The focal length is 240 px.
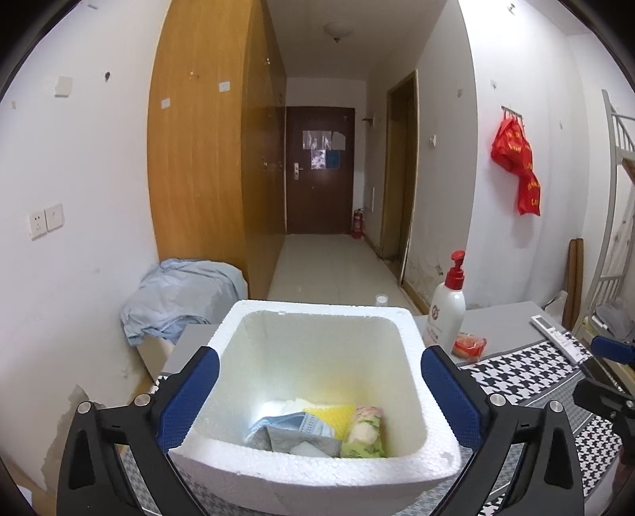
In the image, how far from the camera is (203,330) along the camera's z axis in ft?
1.469

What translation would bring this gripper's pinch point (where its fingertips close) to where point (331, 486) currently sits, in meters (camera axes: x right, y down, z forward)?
(0.006, 0.068, -0.044)

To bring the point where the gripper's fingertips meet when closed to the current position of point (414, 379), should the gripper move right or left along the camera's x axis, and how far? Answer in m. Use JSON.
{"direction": "right", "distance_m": 0.067}

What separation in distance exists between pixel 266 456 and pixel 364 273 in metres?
2.467

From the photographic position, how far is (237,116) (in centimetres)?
99.3

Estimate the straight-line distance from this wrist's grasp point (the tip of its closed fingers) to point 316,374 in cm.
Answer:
15.2

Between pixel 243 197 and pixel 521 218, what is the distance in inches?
68.11

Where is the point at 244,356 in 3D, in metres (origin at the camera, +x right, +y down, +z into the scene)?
(-0.072, 0.077, 0.218)

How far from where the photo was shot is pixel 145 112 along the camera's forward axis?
34.45 inches

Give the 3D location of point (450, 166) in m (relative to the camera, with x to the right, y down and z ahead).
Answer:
(0.849, -0.711, 1.311)

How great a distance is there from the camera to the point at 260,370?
0.828 feet

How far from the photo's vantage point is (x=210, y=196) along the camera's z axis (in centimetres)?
115.8

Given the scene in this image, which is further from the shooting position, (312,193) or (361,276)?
(312,193)

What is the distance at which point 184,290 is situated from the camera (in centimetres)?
105.2

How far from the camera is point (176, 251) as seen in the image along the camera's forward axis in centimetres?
127.1

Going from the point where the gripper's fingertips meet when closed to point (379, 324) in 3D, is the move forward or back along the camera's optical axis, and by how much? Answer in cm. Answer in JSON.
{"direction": "forward", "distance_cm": 9.5}

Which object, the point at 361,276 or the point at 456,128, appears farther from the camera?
the point at 361,276

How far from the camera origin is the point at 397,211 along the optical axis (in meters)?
2.644

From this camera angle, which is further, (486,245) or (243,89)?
(486,245)

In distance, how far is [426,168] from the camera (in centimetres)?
164.0

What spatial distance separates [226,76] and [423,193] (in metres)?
1.607

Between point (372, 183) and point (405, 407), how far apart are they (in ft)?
10.898

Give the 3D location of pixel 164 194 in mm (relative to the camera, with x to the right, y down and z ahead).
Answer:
(-871, -459, 1121)

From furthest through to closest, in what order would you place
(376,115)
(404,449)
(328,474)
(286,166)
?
(286,166), (376,115), (404,449), (328,474)

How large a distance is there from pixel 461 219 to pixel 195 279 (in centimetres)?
154.3

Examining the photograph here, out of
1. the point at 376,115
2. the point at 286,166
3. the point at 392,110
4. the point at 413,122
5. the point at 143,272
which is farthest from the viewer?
the point at 286,166

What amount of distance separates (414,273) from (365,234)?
1.717 m
